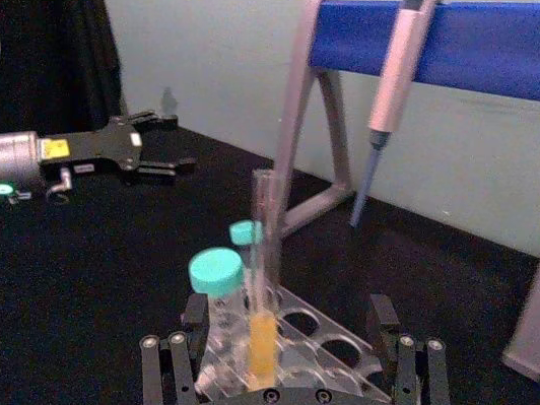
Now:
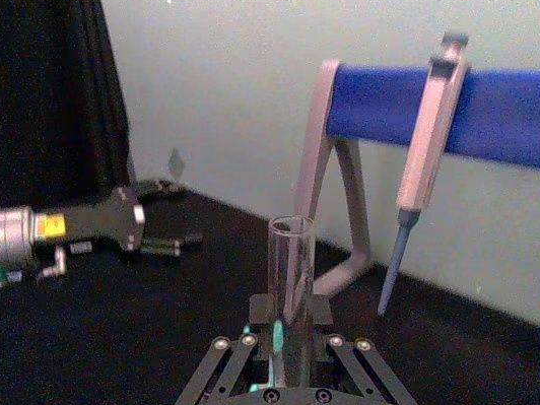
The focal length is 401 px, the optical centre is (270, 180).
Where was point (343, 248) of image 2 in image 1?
[325, 177]
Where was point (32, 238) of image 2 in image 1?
[40, 158]
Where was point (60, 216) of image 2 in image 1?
[63, 140]
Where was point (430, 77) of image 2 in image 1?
[402, 9]
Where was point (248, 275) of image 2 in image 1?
[237, 202]
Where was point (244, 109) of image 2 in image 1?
[233, 45]
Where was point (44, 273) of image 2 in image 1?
[52, 190]
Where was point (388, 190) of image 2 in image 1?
[368, 123]
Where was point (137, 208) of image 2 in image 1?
[134, 135]
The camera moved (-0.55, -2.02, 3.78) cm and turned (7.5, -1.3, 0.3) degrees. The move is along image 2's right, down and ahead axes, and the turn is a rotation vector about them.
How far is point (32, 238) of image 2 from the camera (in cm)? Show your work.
Same point in image 1: (40, 158)
Lens distortion: small
Corrected for the turn = (40, 158) rotated by (-7.5, 1.3, -0.3) degrees = (52, 212)
Disparity in y = 212 - 238 = -26 px
Pixels from centre = 212 - 180 = 32 px
Depth = (focal length · move down - pixels from centre · move ahead) / disparity = (401 · (-2.02) - 32 · 3.78) / (-26) = (-810.02 - 120.96) / (-26) = -930.98 / (-26) = 35.8 cm
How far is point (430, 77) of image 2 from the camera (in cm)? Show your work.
Same point in image 1: (402, 9)
Lens distortion: small
Corrected for the turn = (402, 9) rotated by (-7.5, 1.3, -0.3) degrees = (405, 66)
Disparity in x = 405 - 430 = -25 px
Pixels from centre = 405 - 270 = 135 px
Depth = (focal length · move right - pixels from centre · move ahead) / disparity = (401 · (-0.55) - 135 · 3.78) / (-25) = (-220.55 - 510.3) / (-25) = -730.85 / (-25) = 29.2 cm
